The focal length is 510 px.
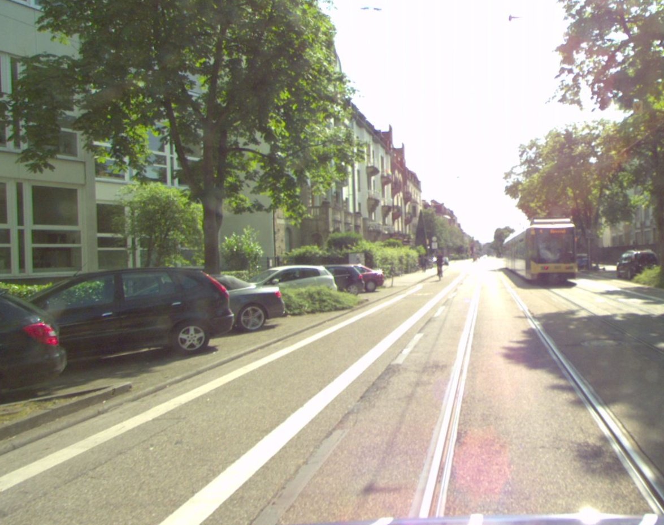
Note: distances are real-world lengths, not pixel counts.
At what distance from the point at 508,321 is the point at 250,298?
6183 mm

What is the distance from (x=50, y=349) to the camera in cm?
761

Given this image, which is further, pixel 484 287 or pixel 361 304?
pixel 484 287

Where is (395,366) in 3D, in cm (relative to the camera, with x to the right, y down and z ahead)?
(109, 164, 820)

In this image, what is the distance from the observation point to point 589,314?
41.5 ft

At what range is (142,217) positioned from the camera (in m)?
22.0

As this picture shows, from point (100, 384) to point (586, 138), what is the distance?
38673 mm

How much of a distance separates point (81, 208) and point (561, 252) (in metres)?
21.6

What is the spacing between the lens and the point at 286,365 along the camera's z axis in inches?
365

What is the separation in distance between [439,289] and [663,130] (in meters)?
13.1

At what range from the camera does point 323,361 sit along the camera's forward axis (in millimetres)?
9259

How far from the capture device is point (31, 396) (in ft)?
23.8

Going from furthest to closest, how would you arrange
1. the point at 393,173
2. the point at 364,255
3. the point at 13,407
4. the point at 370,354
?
the point at 393,173 > the point at 364,255 > the point at 370,354 > the point at 13,407

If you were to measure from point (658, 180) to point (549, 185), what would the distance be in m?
18.5

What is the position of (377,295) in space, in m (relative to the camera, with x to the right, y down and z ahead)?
(2.36, 1.51, 24.35)

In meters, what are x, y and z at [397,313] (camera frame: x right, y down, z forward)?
(2.20, 1.59, 16.13)

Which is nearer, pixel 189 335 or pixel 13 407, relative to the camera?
pixel 13 407

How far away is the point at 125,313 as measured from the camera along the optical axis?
9.68 meters

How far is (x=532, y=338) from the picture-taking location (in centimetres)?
957

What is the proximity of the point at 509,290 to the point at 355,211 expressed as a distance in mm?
31216

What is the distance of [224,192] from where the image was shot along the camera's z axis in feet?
53.0

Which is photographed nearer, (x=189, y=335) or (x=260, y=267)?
(x=189, y=335)

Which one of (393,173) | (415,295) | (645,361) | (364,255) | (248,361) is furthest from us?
(393,173)
